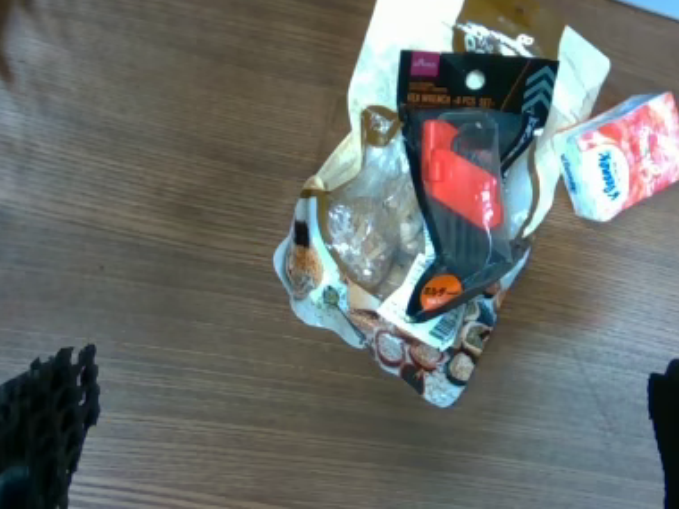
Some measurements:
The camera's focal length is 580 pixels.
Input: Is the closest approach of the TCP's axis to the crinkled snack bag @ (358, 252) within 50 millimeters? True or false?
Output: False.
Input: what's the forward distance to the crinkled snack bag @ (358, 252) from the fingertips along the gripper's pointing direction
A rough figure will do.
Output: About 175 millimeters.
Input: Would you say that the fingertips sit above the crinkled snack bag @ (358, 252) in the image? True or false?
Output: False.
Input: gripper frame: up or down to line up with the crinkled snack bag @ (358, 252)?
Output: Down.
